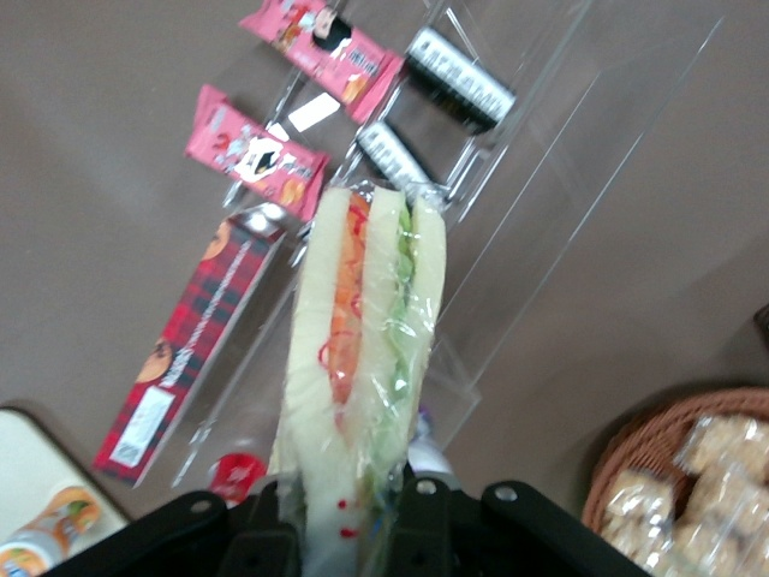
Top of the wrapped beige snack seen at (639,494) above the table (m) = 0.064
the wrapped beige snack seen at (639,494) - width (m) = 0.061
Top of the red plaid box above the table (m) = 0.113
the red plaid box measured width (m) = 0.039
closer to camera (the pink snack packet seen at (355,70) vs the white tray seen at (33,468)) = pink snack packet
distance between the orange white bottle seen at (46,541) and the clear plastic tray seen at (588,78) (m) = 0.665
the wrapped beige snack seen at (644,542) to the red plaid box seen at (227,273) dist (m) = 0.476
